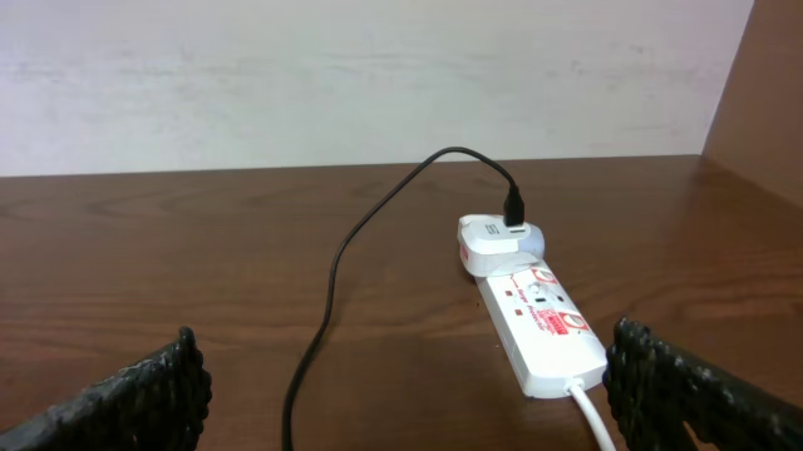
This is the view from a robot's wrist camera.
1. How much farther forward along the approach axis is the white adapter at (x=494, y=242) than the fingertips in mm? Just the number.
234
2. Relative to where the hand is now, is the white adapter at (x=494, y=242) left or right?
right
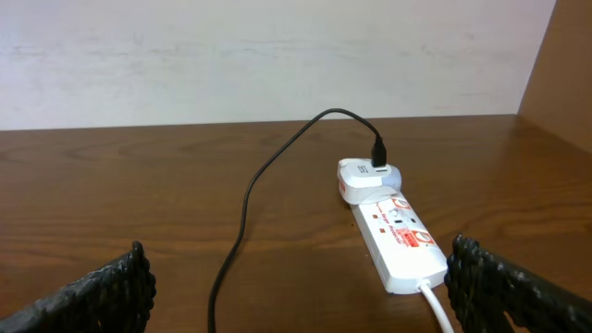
3. How much farther forward along the approach axis is the white adapter at (x=365, y=178) than the fingertips in mm? Just the number.
235
4. Relative to where the hand is now, is the white adapter at (x=365, y=178) left or right?
right
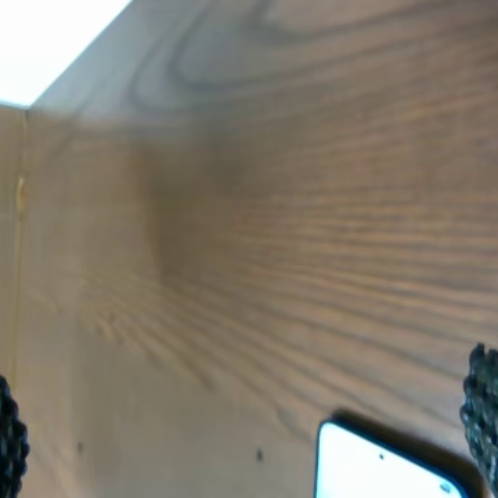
5. How much farther forward along the approach axis is the phone at (x=383, y=468) than the fingertips in mm? Just the number.
64
6. Relative to where the hand is now, is the phone at (x=383, y=468) left or right?
right
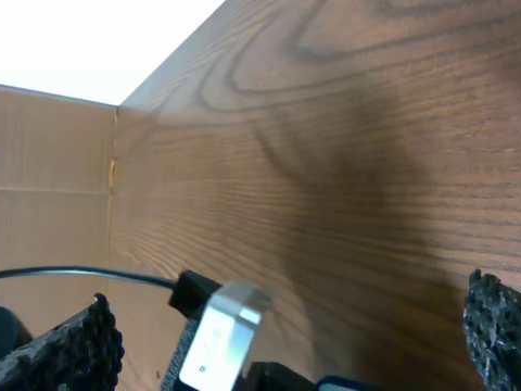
7. How much farther forward along the approach axis is the silver-white block at (x=219, y=337) than the fingertips in mm? Just the number.
44
8. Relative to where the hand is now, is the silver-white block at (x=219, y=337) left or right?
left
